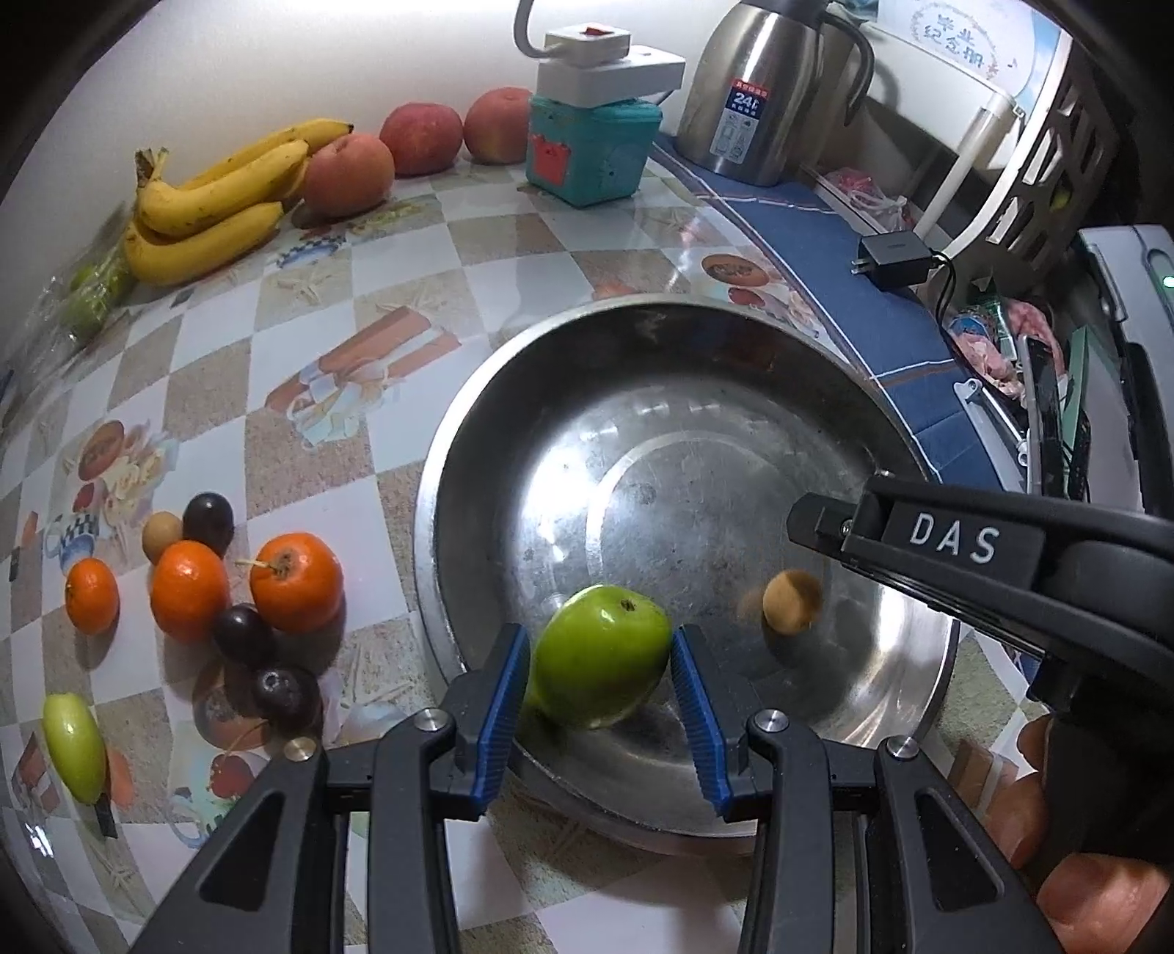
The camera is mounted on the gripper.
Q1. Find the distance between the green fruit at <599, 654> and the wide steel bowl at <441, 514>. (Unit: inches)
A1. Approx. 2.7 inches

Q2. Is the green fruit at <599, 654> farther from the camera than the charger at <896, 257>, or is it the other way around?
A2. The charger

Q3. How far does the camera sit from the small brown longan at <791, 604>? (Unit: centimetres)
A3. Approx. 15.9 centimetres

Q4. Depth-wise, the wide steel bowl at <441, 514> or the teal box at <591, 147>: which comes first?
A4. The wide steel bowl

